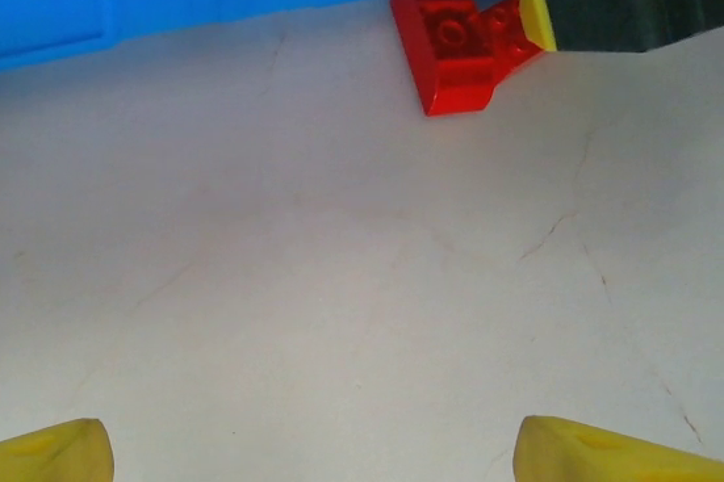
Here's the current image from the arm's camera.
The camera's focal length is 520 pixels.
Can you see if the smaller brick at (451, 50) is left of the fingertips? No
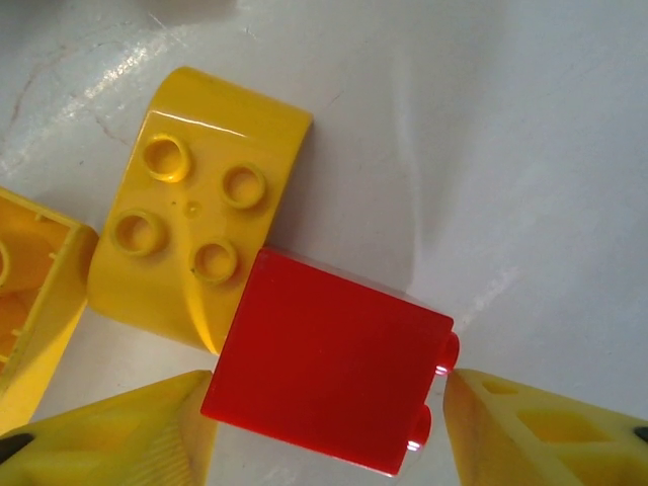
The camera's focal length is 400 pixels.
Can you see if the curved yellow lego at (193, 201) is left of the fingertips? Yes
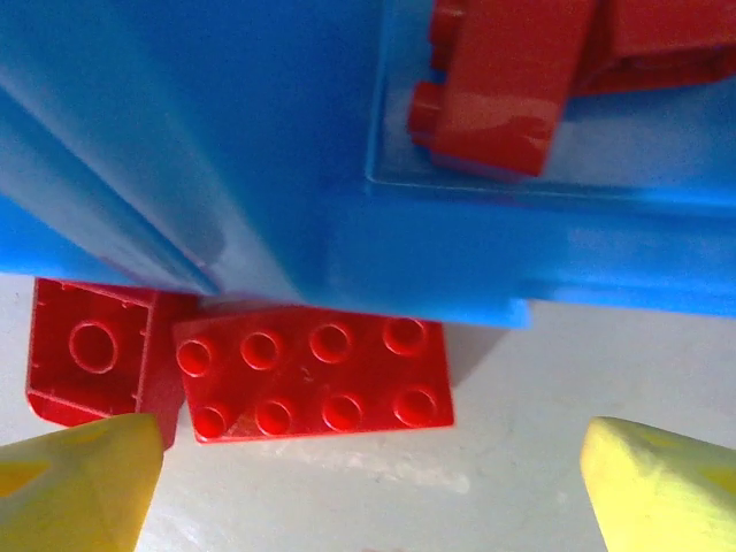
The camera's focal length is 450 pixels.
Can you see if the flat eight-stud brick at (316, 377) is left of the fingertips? Yes
